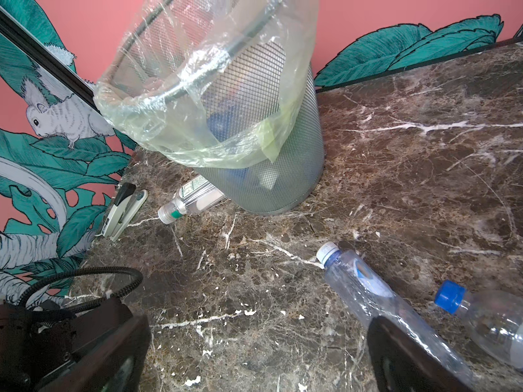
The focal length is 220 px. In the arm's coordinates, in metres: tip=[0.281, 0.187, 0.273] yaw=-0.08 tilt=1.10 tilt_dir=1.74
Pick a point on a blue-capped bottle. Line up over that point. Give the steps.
Blue-capped bottle: at (505, 326)
Going straight down, the gripper lands at: (338, 345)
Gap right in the image: about 0.158 m
Gap up in the image: about 0.011 m
Image right, in the arm's axes = (cos(yaw), sin(yaw)) = (cos(-0.08), sin(-0.08)) = (0.997, -0.080)
Image up, in the arm's axes = (-sin(yaw), cos(yaw)) = (0.080, 0.997)
Move = gap right * image right + gap up * image up = 0.158 * (0.997, -0.080) + 0.011 * (0.080, 0.997) = (0.158, -0.002) m
New position = tip + move = (0.281, 0.187) + (0.158, -0.002) = (0.439, 0.185) m
Length of the move = sqrt(0.158^2 + (-0.002)^2) = 0.158 m
Lined up already (within 0.02 m)? 0.158 >= 0.02, so no
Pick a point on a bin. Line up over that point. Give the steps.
Bin: at (292, 162)
Going straight down, the gripper lands at: (338, 345)
Gap right in the image: about -0.007 m
Gap up in the image: about 0.210 m
Image right, in the arm's axes = (cos(yaw), sin(yaw)) = (cos(-0.08), sin(-0.08)) = (0.997, -0.080)
Image up, in the arm's axes = (-sin(yaw), cos(yaw)) = (0.080, 0.997)
Move = gap right * image right + gap up * image up = -0.007 * (0.997, -0.080) + 0.210 * (0.080, 0.997) = (0.010, 0.210) m
New position = tip + move = (0.281, 0.187) + (0.010, 0.210) = (0.291, 0.397) m
Length of the move = sqrt(0.010^2 + 0.210^2) = 0.210 m
Lined up already (within 0.02 m)? 0.210 >= 0.02, so no
